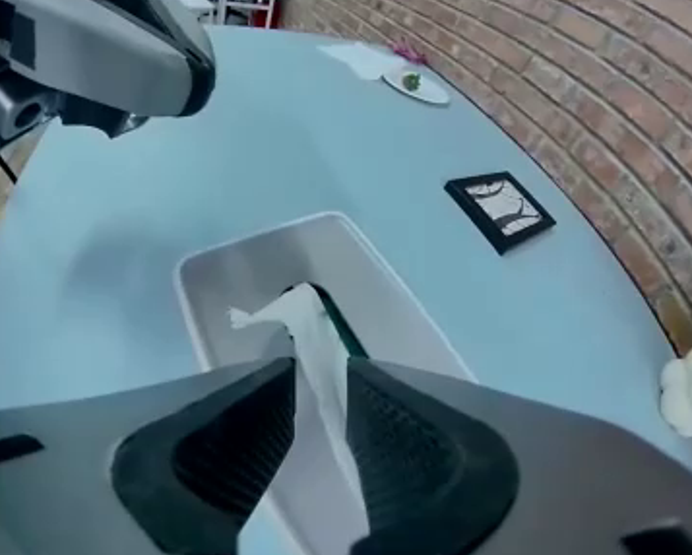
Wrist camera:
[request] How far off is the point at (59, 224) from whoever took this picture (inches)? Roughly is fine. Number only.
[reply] 7
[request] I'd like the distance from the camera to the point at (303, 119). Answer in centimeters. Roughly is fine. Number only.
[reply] 36
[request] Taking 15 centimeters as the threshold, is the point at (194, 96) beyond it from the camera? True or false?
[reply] False
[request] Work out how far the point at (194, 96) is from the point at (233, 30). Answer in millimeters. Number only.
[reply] 692
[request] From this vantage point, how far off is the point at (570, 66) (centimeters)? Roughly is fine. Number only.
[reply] 39
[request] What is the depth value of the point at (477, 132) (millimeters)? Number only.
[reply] 503
